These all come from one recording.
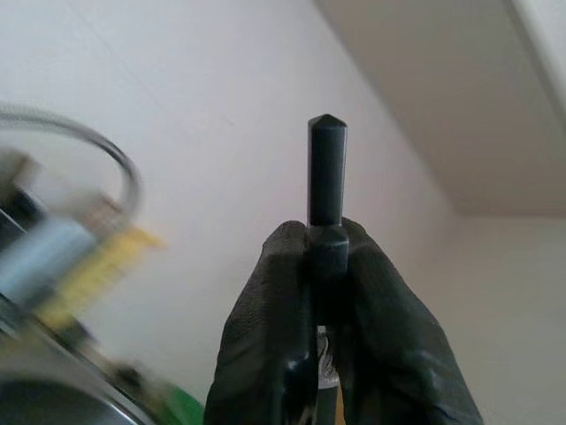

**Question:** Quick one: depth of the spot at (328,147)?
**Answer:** 7.5 centimetres

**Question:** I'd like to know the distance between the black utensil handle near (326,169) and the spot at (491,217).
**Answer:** 91.1 centimetres

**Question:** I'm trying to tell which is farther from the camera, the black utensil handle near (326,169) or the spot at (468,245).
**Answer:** the spot at (468,245)

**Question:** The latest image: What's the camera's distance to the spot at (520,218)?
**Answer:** 81.8 centimetres

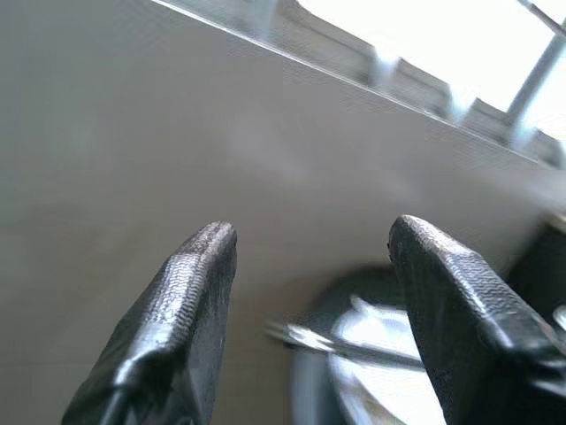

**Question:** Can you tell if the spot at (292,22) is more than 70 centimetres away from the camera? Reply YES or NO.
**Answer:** NO

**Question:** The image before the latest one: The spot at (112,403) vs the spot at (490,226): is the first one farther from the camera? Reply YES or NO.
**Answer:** NO

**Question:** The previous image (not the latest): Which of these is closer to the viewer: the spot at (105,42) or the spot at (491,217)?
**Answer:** the spot at (105,42)

